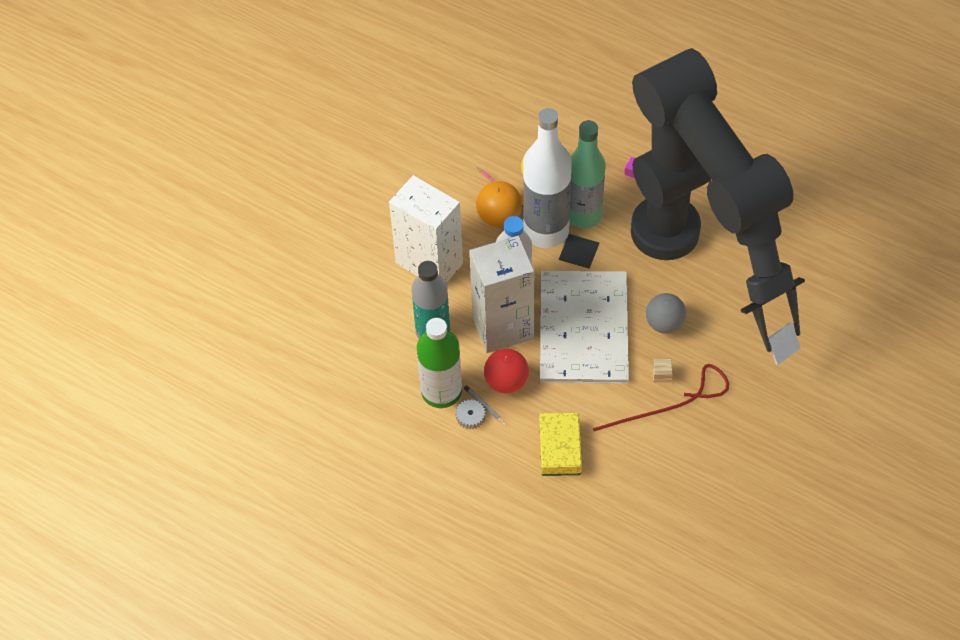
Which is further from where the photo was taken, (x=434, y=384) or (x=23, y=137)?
(x=23, y=137)

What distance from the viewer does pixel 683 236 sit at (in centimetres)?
286.9

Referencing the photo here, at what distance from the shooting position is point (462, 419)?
2.722 metres

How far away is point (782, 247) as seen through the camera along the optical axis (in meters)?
2.895

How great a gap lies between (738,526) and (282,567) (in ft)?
2.238

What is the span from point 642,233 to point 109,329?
2.877 ft

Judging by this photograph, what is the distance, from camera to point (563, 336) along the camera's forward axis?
9.183 feet

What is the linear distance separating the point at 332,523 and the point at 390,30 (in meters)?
0.973

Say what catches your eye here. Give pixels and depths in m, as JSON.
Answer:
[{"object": "ball", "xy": [666, 313], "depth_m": 2.762}]

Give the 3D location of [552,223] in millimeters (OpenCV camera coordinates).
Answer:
(117, -156, 2846)

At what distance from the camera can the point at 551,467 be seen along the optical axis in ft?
8.721

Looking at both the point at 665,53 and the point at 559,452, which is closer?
the point at 559,452

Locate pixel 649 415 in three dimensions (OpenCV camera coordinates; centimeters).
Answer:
(26.3, 14.8, 273.1)

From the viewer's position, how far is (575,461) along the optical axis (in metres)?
2.660

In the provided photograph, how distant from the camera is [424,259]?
2818 millimetres

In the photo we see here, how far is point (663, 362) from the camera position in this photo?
9.028ft

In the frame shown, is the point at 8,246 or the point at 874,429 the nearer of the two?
the point at 874,429

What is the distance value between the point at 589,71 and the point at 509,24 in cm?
17.9
